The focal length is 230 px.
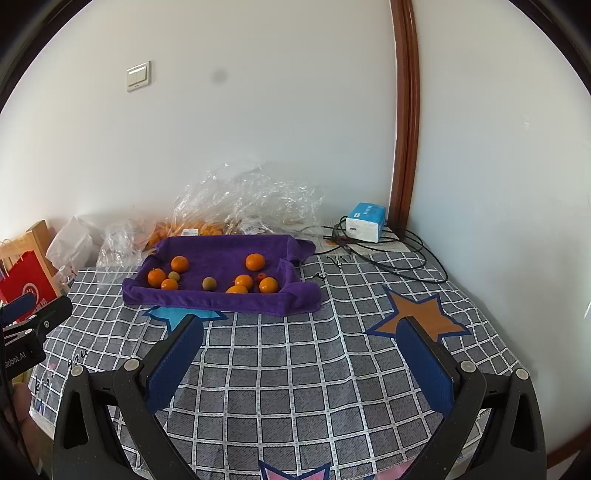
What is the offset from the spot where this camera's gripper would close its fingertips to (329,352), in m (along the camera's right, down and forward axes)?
(0.042, 0.111, 0.180)

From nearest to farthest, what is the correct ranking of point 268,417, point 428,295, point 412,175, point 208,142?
1. point 268,417
2. point 428,295
3. point 208,142
4. point 412,175

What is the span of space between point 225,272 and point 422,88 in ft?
2.394

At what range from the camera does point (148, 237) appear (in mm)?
508

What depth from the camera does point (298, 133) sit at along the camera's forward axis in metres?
0.579

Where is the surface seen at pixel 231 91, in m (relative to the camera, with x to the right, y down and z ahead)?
(-0.187, -0.438, 0.488)

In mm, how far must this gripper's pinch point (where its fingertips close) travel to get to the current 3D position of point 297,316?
251

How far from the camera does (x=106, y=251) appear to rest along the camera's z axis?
45.1cm

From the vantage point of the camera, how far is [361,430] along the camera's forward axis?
0.200 metres

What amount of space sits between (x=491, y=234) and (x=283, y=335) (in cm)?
45.7

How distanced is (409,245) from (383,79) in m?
0.512

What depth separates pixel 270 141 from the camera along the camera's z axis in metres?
0.580

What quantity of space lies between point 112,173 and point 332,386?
2.733ft

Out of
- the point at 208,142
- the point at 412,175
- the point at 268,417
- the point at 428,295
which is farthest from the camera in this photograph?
the point at 412,175

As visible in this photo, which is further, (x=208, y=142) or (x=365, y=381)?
(x=208, y=142)

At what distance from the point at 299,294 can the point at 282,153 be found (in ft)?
1.382

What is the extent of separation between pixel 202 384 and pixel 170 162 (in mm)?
595

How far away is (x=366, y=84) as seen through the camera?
1.694 feet

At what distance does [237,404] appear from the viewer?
0.235 metres

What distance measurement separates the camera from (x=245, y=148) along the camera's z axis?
0.580 meters

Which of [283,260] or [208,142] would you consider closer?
[283,260]

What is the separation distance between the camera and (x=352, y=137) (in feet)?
1.972

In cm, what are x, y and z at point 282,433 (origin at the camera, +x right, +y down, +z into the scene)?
(-2.1, 21.6, 20.7)

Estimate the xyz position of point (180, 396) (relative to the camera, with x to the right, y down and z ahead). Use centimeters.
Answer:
(-16.2, 19.6, 23.3)

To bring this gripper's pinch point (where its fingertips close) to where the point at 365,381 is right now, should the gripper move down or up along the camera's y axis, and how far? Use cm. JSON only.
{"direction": "down", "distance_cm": 13.5}

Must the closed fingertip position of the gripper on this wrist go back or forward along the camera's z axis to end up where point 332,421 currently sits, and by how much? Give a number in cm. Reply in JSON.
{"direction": "forward", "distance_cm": 8.7}

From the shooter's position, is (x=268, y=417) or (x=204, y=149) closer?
(x=268, y=417)
